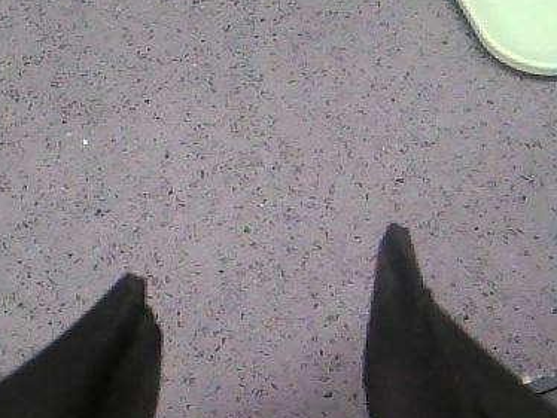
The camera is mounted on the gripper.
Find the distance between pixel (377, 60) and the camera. About 35.8 centimeters.
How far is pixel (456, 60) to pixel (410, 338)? Looks like 27.3 centimeters.
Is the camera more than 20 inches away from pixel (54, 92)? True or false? false
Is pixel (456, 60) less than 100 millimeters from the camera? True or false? false
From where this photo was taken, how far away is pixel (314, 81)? Estimated at 35.4 centimeters.
